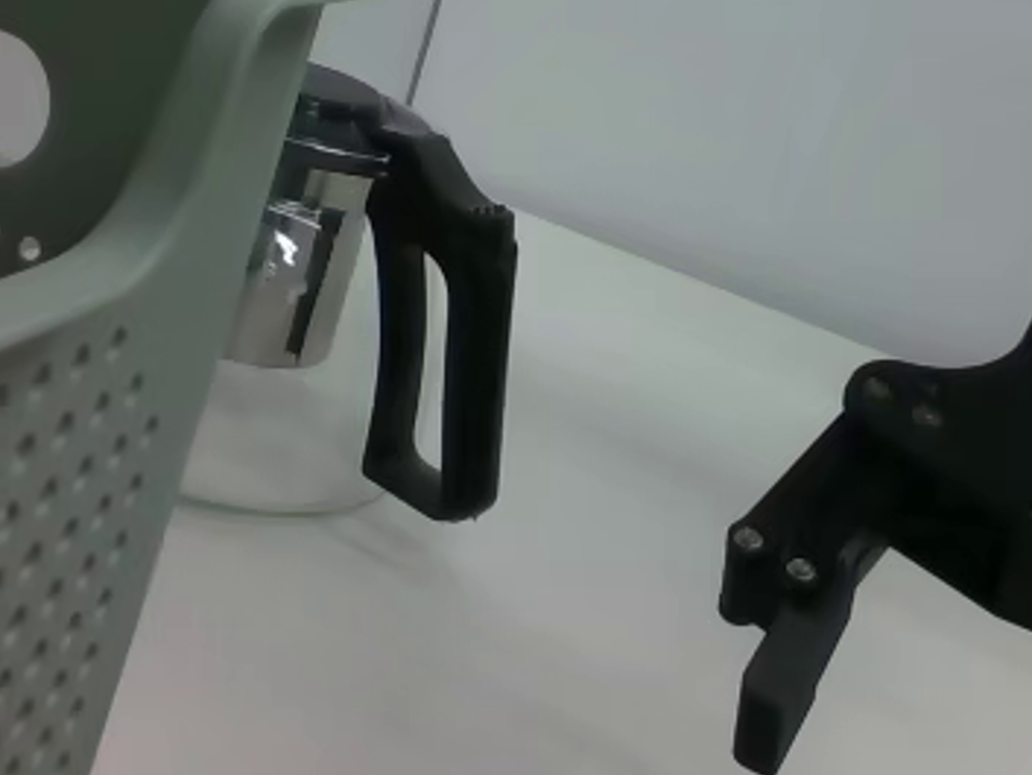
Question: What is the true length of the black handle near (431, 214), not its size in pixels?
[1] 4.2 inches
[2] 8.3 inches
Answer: 1

